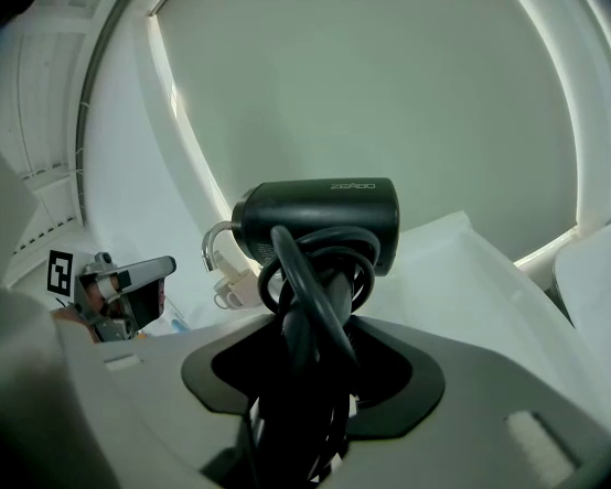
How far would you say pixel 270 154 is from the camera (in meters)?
0.501

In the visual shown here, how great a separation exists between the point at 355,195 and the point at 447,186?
18.92 inches

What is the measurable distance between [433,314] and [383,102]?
515 mm

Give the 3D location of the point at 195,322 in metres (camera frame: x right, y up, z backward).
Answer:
(-0.445, -0.316, -0.581)

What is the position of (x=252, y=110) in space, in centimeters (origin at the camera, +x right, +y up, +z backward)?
(-18.3, 44.0, -44.7)

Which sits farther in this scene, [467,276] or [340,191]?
[467,276]

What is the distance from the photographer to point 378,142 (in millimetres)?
391

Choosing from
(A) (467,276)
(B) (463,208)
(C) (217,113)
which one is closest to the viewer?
(A) (467,276)

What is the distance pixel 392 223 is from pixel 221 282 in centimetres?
53.7

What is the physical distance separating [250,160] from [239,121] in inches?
5.70

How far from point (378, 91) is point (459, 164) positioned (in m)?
0.308

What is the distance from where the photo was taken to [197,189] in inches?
22.63

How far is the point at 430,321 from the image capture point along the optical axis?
215 mm

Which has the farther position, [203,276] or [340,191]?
[203,276]

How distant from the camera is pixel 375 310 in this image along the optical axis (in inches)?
11.59

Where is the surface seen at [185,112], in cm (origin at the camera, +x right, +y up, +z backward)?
(-52.2, 55.4, -51.0)

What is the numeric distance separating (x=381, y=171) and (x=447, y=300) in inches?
14.58

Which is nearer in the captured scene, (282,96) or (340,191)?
(340,191)

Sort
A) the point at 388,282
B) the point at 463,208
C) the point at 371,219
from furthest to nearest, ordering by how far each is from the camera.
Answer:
the point at 463,208 → the point at 388,282 → the point at 371,219

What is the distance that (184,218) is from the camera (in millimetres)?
563

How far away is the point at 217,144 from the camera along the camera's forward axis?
1.768ft

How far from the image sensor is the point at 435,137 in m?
0.331

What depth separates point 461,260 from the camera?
0.831ft
